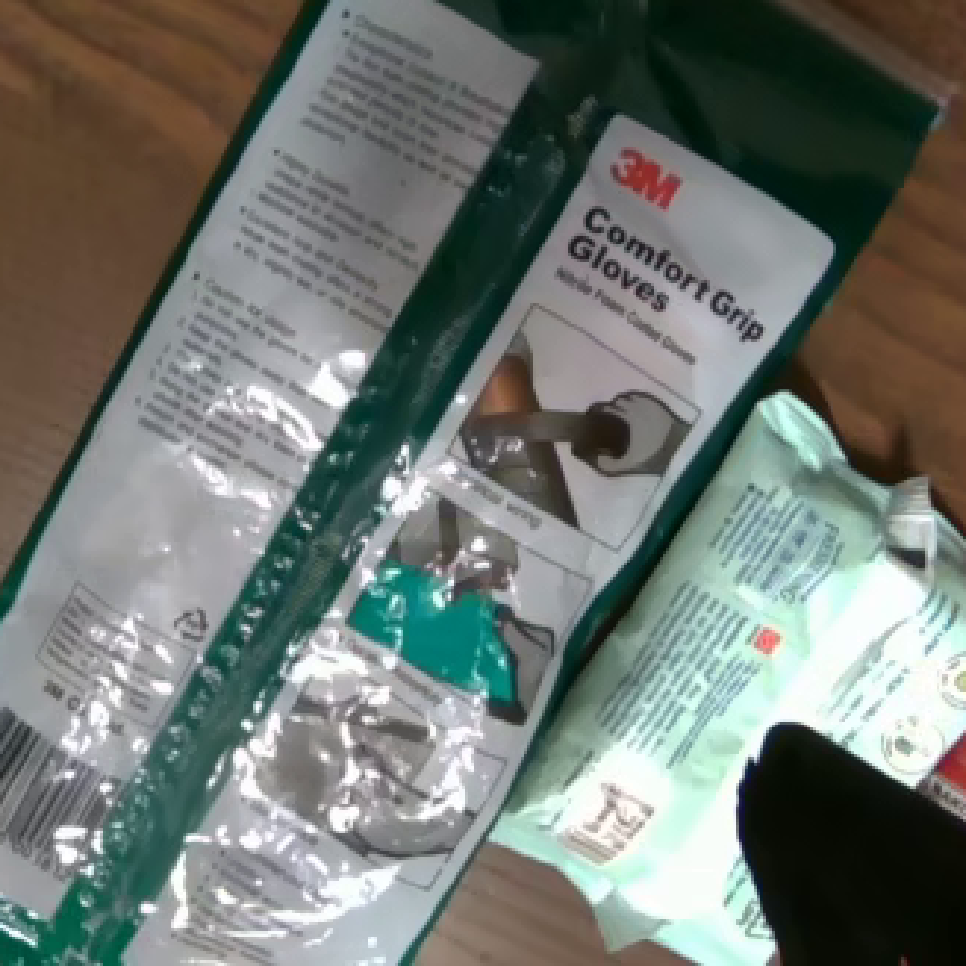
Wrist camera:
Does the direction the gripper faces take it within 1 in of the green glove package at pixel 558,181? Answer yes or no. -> no
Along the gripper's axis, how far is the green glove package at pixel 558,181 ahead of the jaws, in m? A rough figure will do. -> 0.14
